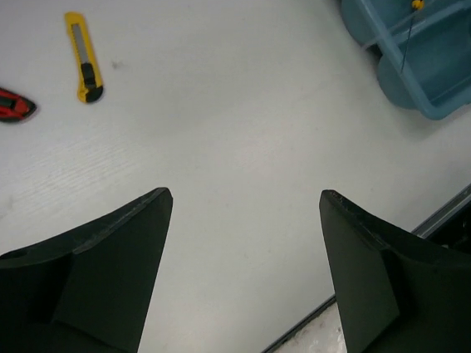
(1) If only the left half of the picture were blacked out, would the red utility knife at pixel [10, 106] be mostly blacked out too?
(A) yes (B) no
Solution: (A)
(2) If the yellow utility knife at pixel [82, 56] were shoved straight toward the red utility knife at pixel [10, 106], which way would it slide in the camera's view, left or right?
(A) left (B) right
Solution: (A)
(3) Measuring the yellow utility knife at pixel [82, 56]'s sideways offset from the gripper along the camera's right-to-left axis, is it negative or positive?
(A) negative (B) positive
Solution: (B)
